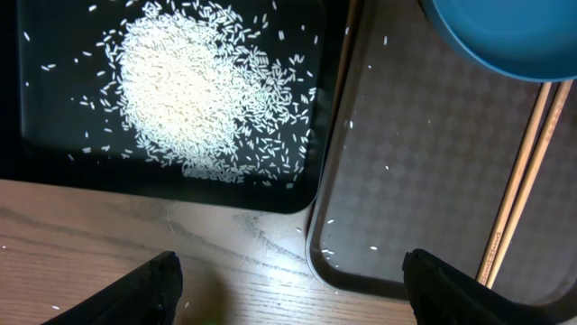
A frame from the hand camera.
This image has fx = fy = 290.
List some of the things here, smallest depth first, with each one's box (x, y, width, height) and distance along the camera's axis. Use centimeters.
- blue bowl: [421, 0, 156, 82], 24.8 cm
- white rice pile: [96, 1, 213, 181], 25.0 cm
- black rectangular tray: [0, 0, 349, 213], 25.2 cm
- dark brown baking tray: [307, 0, 232, 299], 26.5 cm

